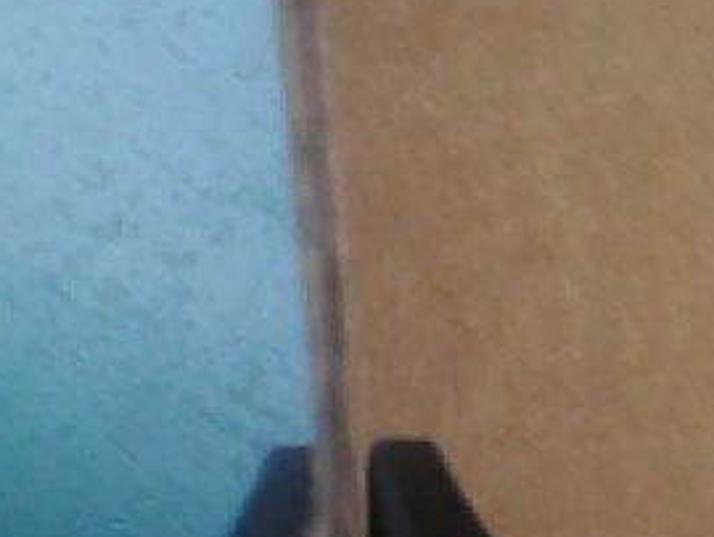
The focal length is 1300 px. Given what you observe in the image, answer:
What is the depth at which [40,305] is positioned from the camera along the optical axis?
0.357m

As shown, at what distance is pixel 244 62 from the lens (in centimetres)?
36.2

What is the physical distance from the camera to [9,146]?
366 mm

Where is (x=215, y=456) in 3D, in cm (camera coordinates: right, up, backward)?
(-3.7, -4.9, -34.4)

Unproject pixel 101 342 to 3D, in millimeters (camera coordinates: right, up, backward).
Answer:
(-69, -20, -353)

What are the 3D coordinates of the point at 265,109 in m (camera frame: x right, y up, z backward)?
(-0.025, 0.044, -0.358)

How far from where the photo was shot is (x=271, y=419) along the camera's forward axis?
1.132 ft

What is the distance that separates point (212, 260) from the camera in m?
0.353

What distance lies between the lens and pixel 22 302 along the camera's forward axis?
357 millimetres

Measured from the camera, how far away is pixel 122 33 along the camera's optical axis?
0.368 m

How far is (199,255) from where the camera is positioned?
35.4 cm

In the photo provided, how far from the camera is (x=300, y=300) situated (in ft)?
1.141
